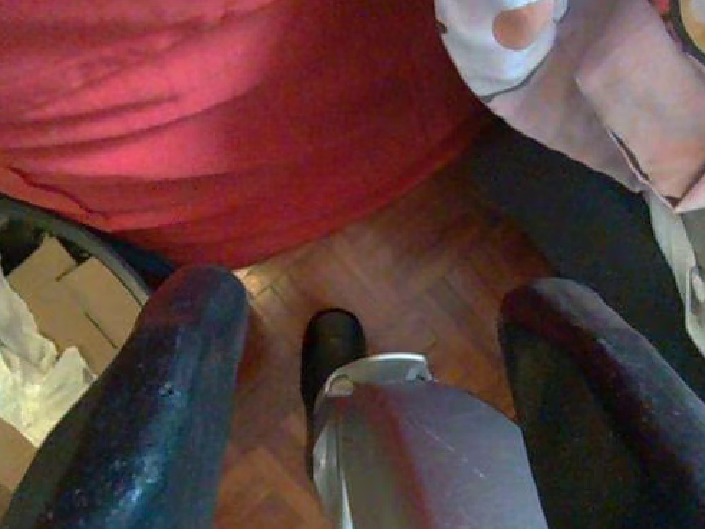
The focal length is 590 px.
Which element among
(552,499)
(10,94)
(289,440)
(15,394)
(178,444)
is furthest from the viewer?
(289,440)

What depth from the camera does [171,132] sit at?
0.275m

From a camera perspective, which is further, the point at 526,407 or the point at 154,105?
the point at 154,105

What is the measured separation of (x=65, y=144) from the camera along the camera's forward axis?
23.9 centimetres

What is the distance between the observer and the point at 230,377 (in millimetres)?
85

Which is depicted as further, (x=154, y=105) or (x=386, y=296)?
(x=386, y=296)

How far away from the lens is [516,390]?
99 millimetres

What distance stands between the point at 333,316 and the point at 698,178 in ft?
1.371

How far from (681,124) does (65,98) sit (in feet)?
0.844

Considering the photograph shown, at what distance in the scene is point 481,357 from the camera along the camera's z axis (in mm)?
664

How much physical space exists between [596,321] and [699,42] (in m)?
0.219

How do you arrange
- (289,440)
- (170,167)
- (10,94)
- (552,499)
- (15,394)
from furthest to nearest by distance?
(289,440) > (15,394) > (170,167) > (10,94) > (552,499)

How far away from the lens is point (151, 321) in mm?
76

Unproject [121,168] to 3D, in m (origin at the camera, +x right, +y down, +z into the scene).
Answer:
(-0.111, -0.045, 0.272)

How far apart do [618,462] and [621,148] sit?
0.263 meters

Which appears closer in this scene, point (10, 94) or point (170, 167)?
point (10, 94)

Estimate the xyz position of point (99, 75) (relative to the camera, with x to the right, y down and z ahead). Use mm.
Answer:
(-93, -69, 207)

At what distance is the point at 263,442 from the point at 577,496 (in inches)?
23.56

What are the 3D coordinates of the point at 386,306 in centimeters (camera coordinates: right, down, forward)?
(3.6, 4.8, 65.3)

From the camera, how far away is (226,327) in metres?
0.083

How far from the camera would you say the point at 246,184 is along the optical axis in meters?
0.371

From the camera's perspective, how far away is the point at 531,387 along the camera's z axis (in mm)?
92
